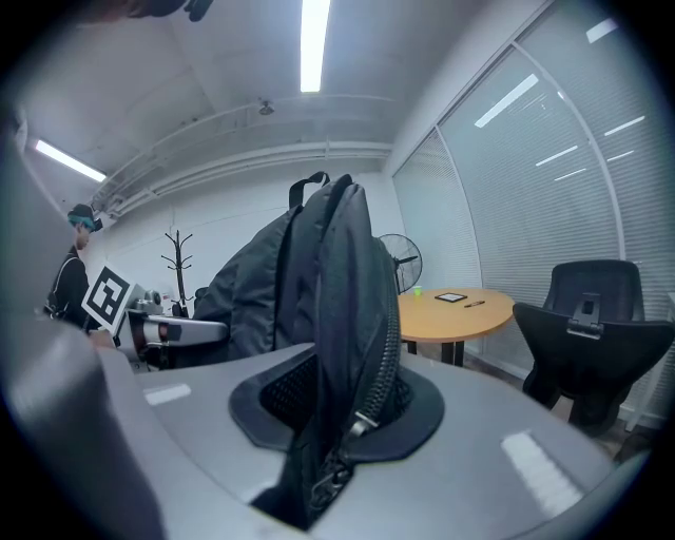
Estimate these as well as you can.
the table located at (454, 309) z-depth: 0.83 m
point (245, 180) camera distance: 2.14 m
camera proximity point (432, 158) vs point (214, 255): point (432, 158)
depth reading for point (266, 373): 0.06 m
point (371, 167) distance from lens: 2.46 m
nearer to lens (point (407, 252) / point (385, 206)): point (407, 252)
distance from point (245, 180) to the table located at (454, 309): 3.03 m
